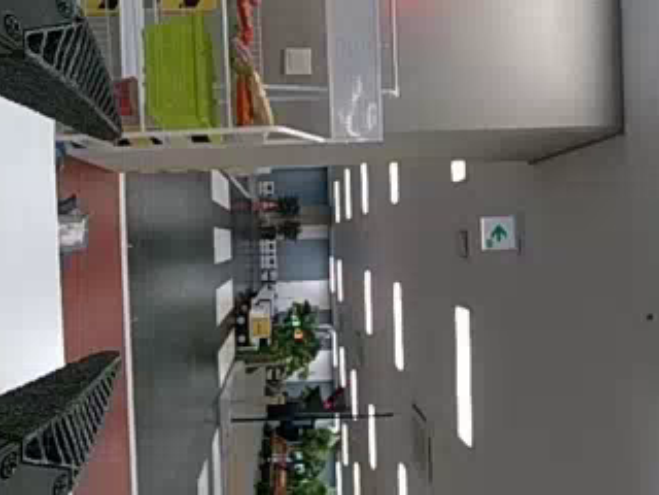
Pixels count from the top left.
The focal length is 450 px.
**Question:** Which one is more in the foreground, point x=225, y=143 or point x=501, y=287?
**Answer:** Point x=225, y=143.

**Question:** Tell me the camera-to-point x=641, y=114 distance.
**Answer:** About 2.11 m.

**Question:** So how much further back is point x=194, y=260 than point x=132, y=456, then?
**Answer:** About 2.28 m.

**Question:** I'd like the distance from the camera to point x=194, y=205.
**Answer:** About 5.35 m.

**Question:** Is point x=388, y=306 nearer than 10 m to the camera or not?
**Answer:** Yep.

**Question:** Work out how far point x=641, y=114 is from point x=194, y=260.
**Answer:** About 4.42 m.

